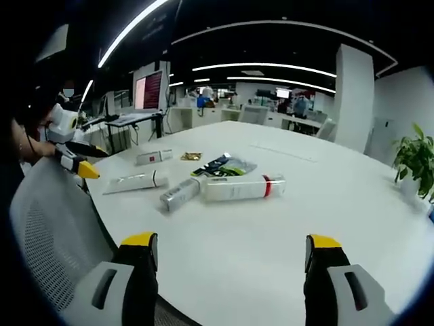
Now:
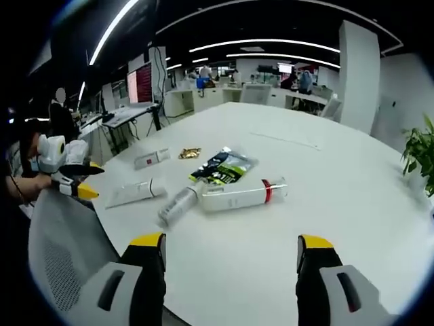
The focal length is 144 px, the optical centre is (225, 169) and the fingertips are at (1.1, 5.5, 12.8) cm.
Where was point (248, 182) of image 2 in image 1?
[249, 176]
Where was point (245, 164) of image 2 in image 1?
[245, 167]
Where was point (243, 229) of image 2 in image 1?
[244, 217]
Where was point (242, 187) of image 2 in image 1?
[244, 180]
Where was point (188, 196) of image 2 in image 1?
[192, 185]
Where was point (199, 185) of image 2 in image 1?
[202, 179]
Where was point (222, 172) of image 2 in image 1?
[223, 171]
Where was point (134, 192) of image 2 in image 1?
[136, 181]
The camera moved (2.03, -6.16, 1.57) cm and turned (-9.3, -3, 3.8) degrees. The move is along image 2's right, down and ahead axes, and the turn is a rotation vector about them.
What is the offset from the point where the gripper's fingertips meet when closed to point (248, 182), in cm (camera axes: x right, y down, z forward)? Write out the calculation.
Match in image 1: (249, 176)
Lens distortion: small
With the camera's turn undone = (249, 176) rotated by (9.3, 3, -3.8) degrees = (257, 151)
Parallax in y = 151 - 182 = -31 px
Pixels from centre = 151 - 169 = -18 px
Depth = (focal length * move down - pixels from centre * move ahead) / parallax = (144 * (-6.16) - (-18) * 1.57) / (-31) = (-887.04 - (-28.26)) / (-31) = -858.78 / (-31) = 27.7 cm
Right of the camera = (x - centre x) * depth / focal length = (248 - 225) * 27.7 / 144 = 4.4 cm
Down from the camera = (y - centre y) * depth / focal length = (182 - 169) * 27.7 / 144 = 2.5 cm
From the fingertips = (right, down, depth) - fingertips = (4.4, 2.5, 27.7) - (1.1, 5.5, 12.8) = (3.3, -3.0, 14.9) cm
Would the fingertips close on that exact spot? no
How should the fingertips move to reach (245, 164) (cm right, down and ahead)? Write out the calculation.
Match in image 1: (245, 167)
Lens distortion: small
With the camera's turn undone = (245, 167) rotated by (9.3, 3, -3.8) degrees = (252, 142)
Parallax in y = 142 - 164 = -22 px
Pixels from centre = 142 - 169 = -27 px
Depth = (focal length * move down - pixels from centre * move ahead) / parallax = (144 * (-6.16) - (-27) * 1.57) / (-22) = (-887.04 - (-42.39)) / (-22) = -844.65 / (-22) = 38.4 cm
Right of the camera: about 5.5 cm
Down from the camera: about -1.4 cm
From the fingertips = (right, down, depth) - fingertips = (5.5, -1.4, 38.4) - (1.1, 5.5, 12.8) = (4.4, -6.9, 25.6) cm
Would the fingertips close on that exact spot? no
